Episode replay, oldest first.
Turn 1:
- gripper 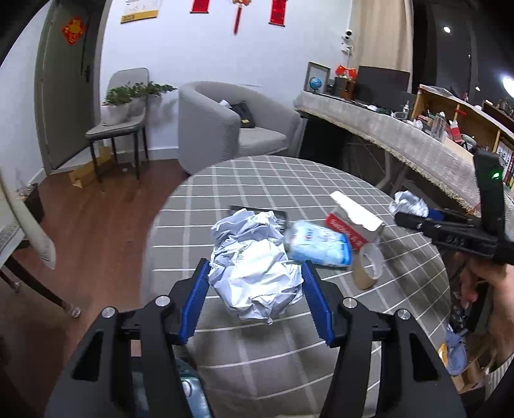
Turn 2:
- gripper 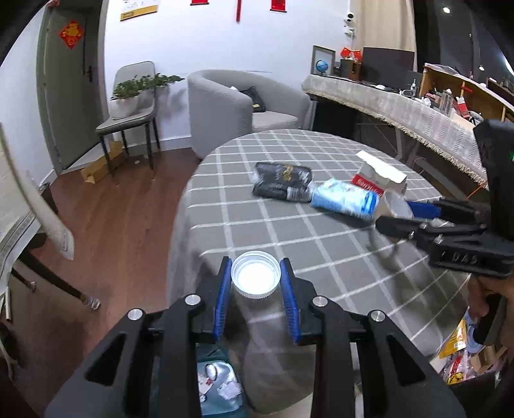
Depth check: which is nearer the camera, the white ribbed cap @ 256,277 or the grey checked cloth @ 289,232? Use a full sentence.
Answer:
Depth-wise, of the white ribbed cap @ 256,277 and the grey checked cloth @ 289,232, the nearer is the white ribbed cap.
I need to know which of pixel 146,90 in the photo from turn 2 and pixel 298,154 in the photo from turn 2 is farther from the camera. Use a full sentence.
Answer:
Between pixel 146,90 in the photo from turn 2 and pixel 298,154 in the photo from turn 2, the more distant from the lens is pixel 146,90 in the photo from turn 2.
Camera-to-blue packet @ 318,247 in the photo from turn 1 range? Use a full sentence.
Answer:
In camera coordinates, the blue packet @ 318,247 in the photo from turn 1 has a depth of 20.5 cm.
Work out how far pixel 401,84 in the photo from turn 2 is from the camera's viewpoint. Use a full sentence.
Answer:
Pixel 401,84 in the photo from turn 2 has a depth from the camera of 90.6 cm.
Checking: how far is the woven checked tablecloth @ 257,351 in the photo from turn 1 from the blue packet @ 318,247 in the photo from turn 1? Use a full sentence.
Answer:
The woven checked tablecloth @ 257,351 in the photo from turn 1 and the blue packet @ 318,247 in the photo from turn 1 sit about 12.4 cm from each other.
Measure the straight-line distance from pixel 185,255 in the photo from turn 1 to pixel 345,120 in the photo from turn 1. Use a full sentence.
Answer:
The 3D distance between pixel 185,255 in the photo from turn 1 and pixel 345,120 in the photo from turn 1 comes to 126.4 cm.
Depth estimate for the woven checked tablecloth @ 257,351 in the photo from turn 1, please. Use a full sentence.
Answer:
Seen from the camera, the woven checked tablecloth @ 257,351 in the photo from turn 1 lies at a depth of 12.9 cm.
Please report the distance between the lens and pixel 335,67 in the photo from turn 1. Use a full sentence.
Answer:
The scene depth at pixel 335,67 in the photo from turn 1 is 139.0 cm.
